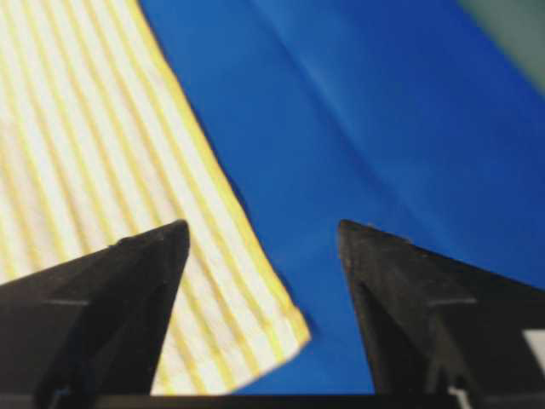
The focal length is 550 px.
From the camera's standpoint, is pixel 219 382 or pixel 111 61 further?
pixel 111 61

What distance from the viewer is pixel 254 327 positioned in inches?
11.13

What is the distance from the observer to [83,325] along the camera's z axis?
0.282ft

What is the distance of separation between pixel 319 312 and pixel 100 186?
5.76 inches

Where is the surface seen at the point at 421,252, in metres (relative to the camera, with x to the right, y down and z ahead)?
(0.032, 0.008, 0.117)

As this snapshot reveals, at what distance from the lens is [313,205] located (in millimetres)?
313

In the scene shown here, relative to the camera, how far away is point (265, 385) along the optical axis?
0.885ft

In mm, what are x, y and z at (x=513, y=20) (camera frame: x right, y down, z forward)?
(160, -125, 361)

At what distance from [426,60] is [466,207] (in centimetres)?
10.8

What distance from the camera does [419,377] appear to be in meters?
0.117

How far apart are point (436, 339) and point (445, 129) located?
0.267 meters

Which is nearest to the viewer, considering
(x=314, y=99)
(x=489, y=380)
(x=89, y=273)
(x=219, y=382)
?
(x=489, y=380)

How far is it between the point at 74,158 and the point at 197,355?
14.4 cm

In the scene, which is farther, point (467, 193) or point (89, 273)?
point (467, 193)

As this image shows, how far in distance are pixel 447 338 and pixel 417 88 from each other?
29.0 cm

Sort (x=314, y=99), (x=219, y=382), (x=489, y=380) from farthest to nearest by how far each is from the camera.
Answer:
(x=314, y=99), (x=219, y=382), (x=489, y=380)

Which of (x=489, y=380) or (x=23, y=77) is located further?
(x=23, y=77)

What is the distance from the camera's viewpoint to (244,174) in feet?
1.063

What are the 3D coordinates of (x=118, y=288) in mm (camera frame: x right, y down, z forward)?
(-27, 14, 101)

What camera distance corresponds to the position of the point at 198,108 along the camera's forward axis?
1.141ft

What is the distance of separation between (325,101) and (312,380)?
17.0 cm

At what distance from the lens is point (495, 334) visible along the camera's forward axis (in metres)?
0.080

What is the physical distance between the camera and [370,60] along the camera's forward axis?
360 millimetres
